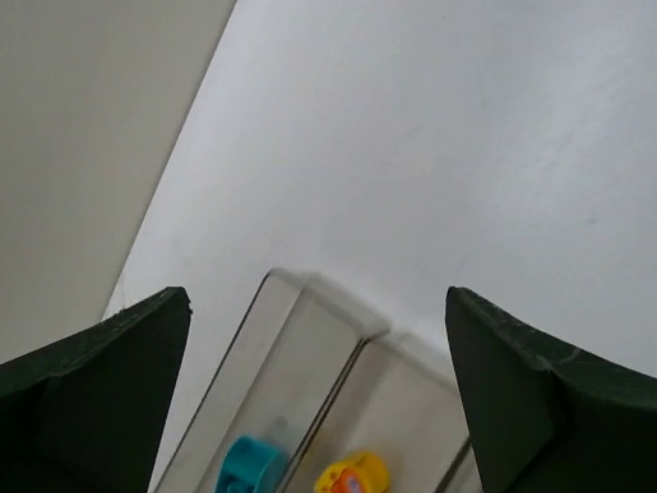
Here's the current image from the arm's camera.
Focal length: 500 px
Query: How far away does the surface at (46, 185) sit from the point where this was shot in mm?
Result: Approximately 367 mm.
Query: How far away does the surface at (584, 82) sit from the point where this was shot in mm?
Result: Approximately 312 mm.
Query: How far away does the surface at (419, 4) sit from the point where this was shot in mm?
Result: Approximately 361 mm.
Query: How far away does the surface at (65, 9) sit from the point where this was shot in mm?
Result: Approximately 324 mm.
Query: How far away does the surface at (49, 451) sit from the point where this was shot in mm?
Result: Approximately 78 mm.
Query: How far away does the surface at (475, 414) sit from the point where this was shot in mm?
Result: Approximately 117 mm.
